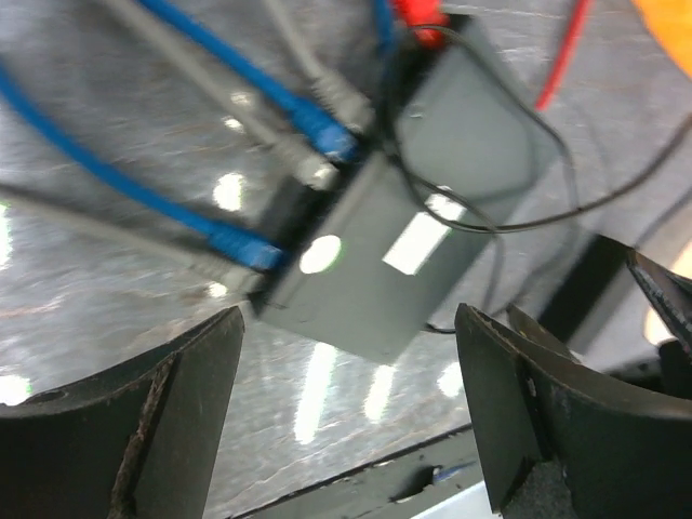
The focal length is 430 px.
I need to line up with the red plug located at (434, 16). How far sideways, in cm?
Right by 3.6 centimetres.
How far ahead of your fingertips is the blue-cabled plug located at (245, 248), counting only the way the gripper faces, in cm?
Around 4.2 centimetres.
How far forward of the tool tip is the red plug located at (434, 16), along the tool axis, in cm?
Around 10.8 centimetres.
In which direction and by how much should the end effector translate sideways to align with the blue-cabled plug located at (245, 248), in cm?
Left by 4.5 centimetres.
